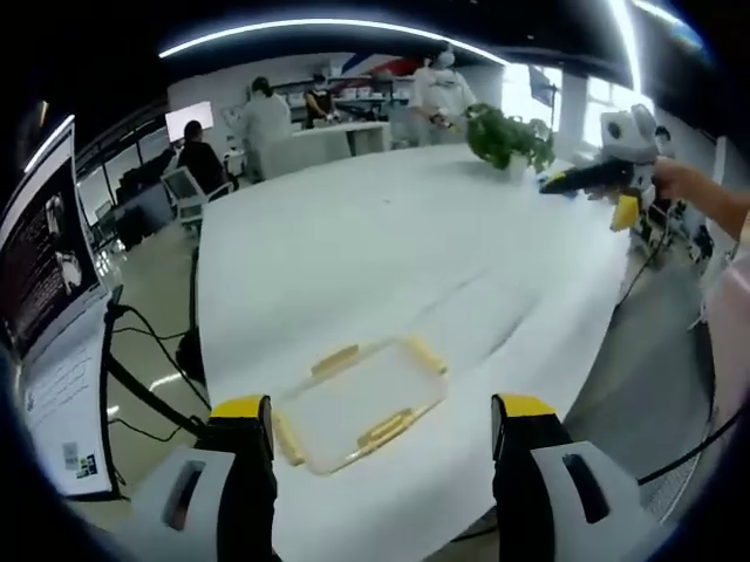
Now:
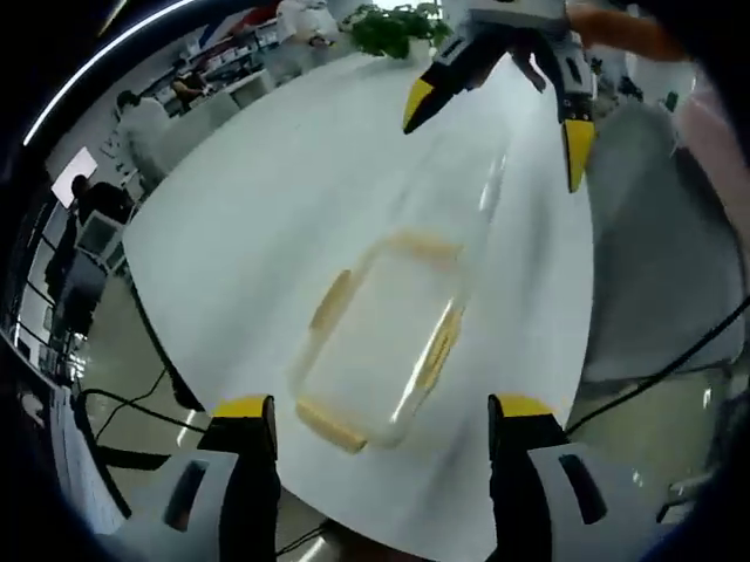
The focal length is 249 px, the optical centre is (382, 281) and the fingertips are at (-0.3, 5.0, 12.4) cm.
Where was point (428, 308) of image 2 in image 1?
[401, 398]
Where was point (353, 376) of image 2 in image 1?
[322, 417]
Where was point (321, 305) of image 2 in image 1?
[325, 360]
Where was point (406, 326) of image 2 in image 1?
[377, 402]
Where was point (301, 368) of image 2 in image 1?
[289, 394]
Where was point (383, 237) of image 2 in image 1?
[398, 333]
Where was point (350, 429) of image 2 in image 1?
[297, 446]
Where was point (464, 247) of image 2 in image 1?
[447, 372]
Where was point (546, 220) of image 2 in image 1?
[545, 368]
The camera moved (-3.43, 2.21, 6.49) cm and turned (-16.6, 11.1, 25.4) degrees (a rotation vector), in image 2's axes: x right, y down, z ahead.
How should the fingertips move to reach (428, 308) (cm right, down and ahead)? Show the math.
Match in image 1: (401, 398)
Lens distortion: too large to triangulate
Depth ≈ 21.7 cm
Right of the camera = (x - centre x) × depth / focal length = (428 - 382) × 21.7 / 249 = 4.0 cm
Down from the camera = (y - centre y) × depth / focal length = (308 - 281) × 21.7 / 249 = 2.4 cm
From the fingertips = (right, down, depth) - fingertips = (4.0, 2.4, 21.7) - (-0.3, 5.0, 12.4) = (4.3, -2.6, 9.3) cm
Between the fingers? no
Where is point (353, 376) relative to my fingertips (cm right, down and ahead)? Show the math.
Match in image 1: (322, 417)
Lens distortion: too large to triangulate
Depth ≈ 19.8 cm
Right of the camera ≈ -2.4 cm
Down from the camera ≈ 8.0 cm
From the fingertips = (right, down, depth) - fingertips = (-2.4, 8.0, 19.8) - (-0.3, 5.0, 12.4) = (-2.1, 3.0, 7.4) cm
Between the fingers? no
